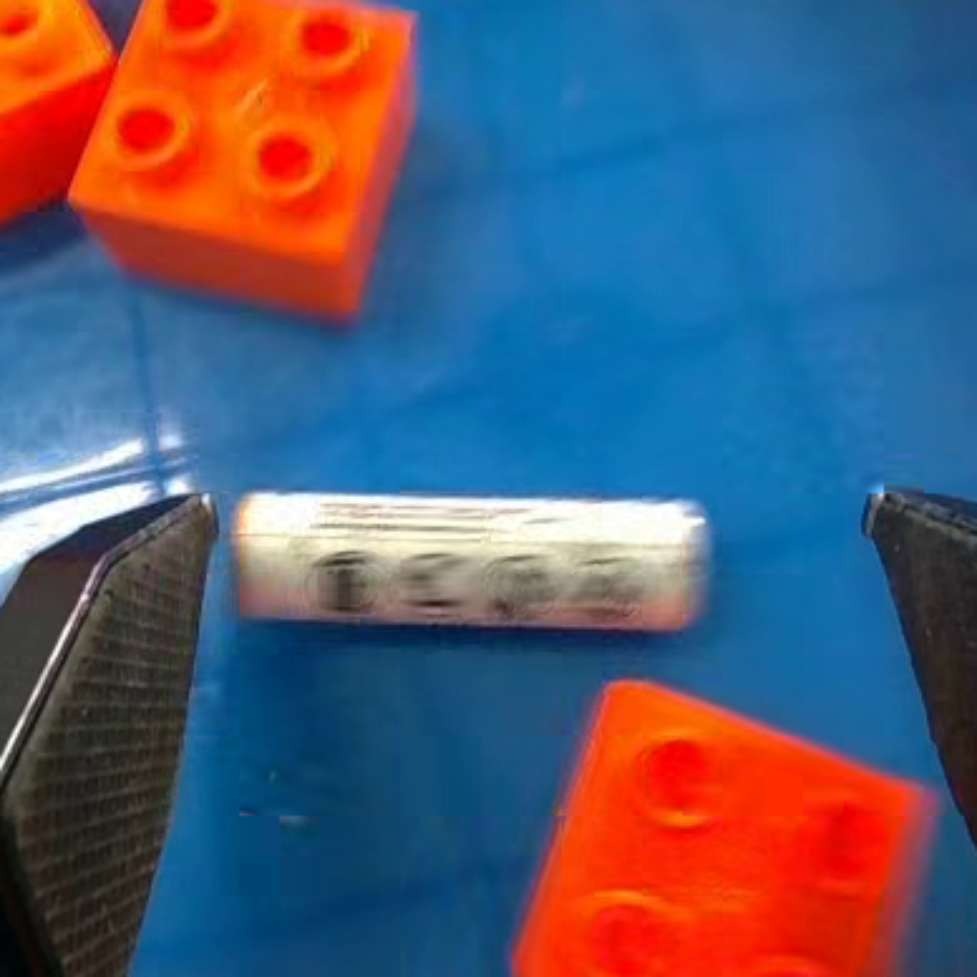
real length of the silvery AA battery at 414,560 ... 0.05 m
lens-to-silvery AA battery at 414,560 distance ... 0.10 m
